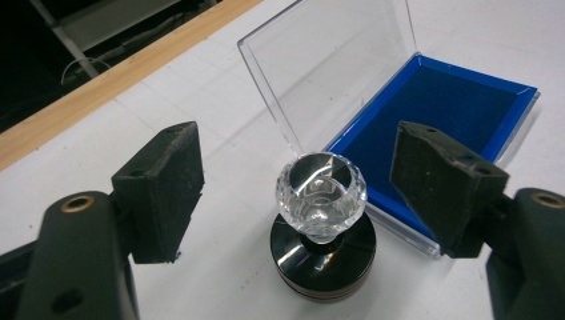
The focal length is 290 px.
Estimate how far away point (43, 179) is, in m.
0.233
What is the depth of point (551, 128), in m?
0.186
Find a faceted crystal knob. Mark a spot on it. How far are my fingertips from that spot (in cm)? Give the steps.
Where the fingertips would meet: pixel (295, 147), depth ≈ 10.8 cm
Faceted crystal knob: pixel (320, 183), depth ≈ 10.7 cm
Forward = object depth − fingertip depth = 10.7 − 10.8 = -0.1 cm
Right of the fingertips ≈ 0.9 cm
Down from the fingertips ≈ 1.3 cm
Straight-line distance = √(forward² + right² + down²) = √((-0.1)² + 0.9² + 1.3²) = 1.6 cm
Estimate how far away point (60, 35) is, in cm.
121.8
